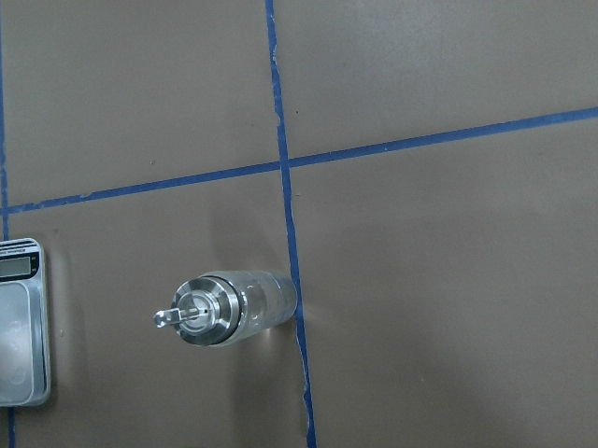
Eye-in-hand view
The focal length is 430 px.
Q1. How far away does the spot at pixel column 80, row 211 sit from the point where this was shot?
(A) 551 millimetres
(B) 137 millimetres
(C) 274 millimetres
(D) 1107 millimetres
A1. A

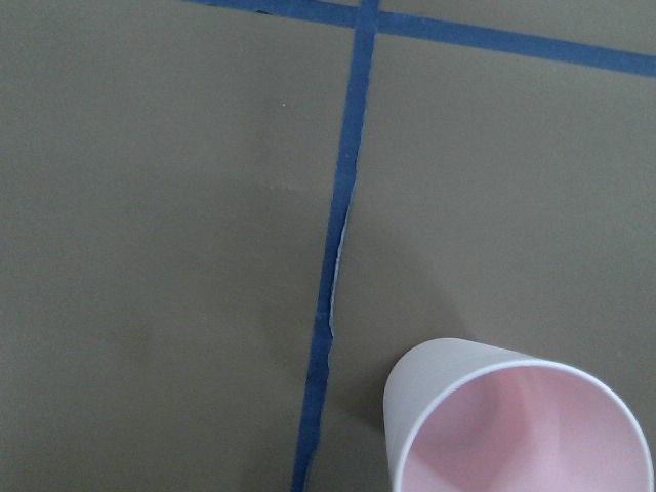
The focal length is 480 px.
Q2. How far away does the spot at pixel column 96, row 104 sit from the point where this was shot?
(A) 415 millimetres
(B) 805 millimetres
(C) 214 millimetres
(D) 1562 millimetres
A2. C

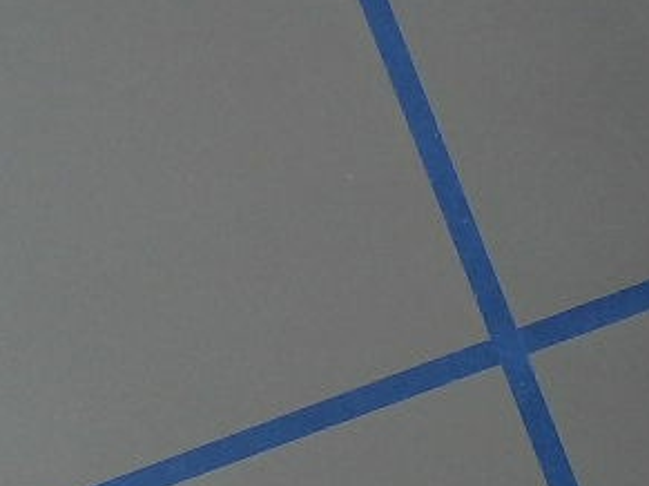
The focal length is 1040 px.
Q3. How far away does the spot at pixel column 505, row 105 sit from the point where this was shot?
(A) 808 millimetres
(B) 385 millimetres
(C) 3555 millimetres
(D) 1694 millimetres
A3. B

